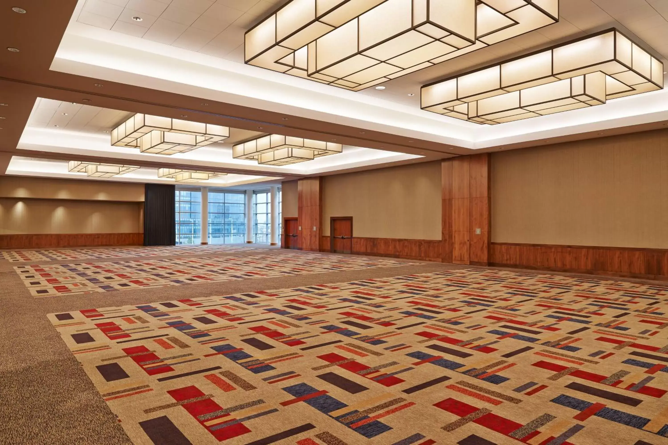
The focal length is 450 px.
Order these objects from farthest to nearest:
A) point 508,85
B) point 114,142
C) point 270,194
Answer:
point 270,194 > point 114,142 > point 508,85

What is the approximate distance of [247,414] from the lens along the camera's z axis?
344 centimetres

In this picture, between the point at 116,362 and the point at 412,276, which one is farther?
the point at 412,276

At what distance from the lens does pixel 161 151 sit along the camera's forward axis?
1620 cm

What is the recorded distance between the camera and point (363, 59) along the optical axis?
7172 millimetres

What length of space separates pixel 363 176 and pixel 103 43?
47.5 ft

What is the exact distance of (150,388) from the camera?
3951 mm

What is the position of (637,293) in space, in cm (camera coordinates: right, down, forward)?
(640, 151, 955)

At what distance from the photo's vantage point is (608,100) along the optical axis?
1221 centimetres

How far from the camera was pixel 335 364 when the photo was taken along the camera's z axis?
15.2ft

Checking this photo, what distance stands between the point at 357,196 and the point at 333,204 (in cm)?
197

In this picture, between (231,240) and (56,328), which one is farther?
(231,240)

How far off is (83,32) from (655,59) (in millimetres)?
11232

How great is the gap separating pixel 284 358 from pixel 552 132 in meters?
11.6

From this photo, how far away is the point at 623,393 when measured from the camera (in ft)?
12.8

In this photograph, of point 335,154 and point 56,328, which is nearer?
point 56,328

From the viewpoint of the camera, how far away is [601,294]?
9.31m

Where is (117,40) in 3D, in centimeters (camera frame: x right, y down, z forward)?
(-414, -348, 865)

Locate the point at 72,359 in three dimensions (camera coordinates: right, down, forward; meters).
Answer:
(-2.73, 1.43, 4.72)

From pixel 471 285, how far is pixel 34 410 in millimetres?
8957

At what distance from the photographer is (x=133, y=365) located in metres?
4.58

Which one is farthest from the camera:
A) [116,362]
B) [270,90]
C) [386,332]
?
[270,90]

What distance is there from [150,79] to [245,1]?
2884mm
